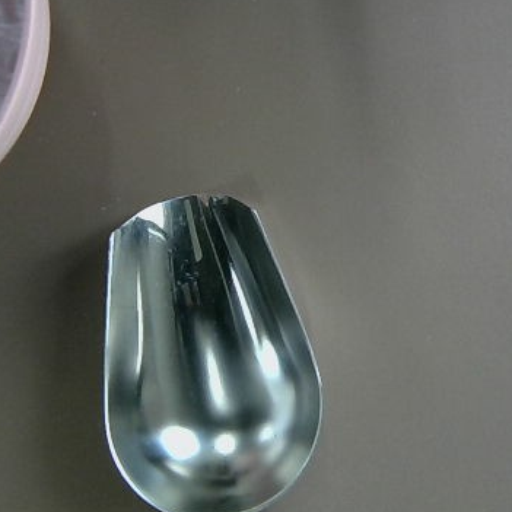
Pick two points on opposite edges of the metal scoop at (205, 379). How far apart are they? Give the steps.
True span ≈ 9.6 cm
Edge pixels: (105, 379), (318, 379)
Span in pixels = 318 − 105 = 213 px
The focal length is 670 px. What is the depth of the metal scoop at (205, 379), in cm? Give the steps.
Depth = focal length × true span ÷ span in pixels = 670 × 9.6 ÷ 213 = 30.2 cm
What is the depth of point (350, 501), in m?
0.353
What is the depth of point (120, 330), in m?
0.309
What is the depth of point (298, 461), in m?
0.306
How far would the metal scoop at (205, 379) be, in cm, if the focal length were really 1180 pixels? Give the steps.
Depth = focal length × true span ÷ span in pixels = 1180 × 9.6 ÷ 213 = 53.2 cm
